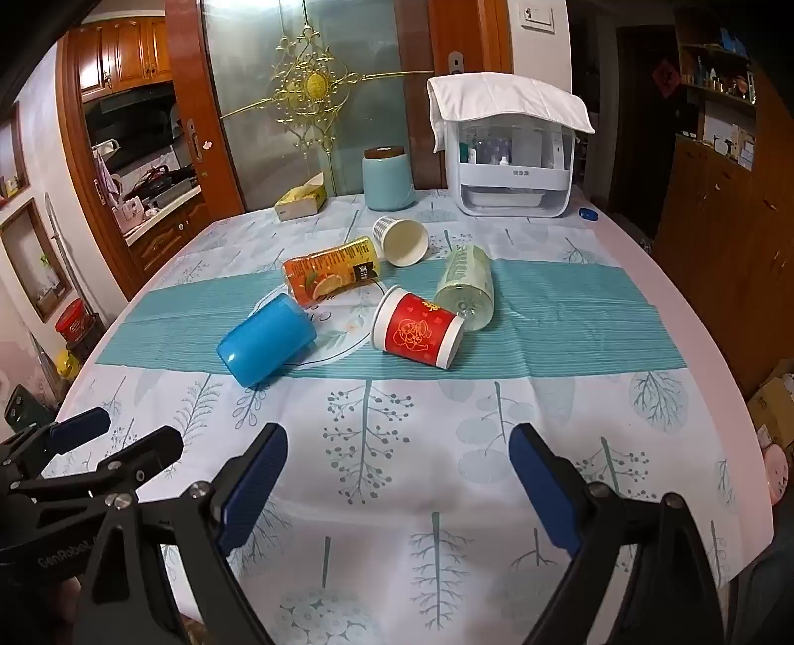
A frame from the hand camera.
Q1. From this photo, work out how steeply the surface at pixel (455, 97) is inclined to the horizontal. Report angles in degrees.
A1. 53°.

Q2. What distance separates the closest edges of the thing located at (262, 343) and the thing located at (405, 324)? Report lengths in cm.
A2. 6.6 cm.

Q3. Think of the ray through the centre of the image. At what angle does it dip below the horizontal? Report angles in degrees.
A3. 42°.

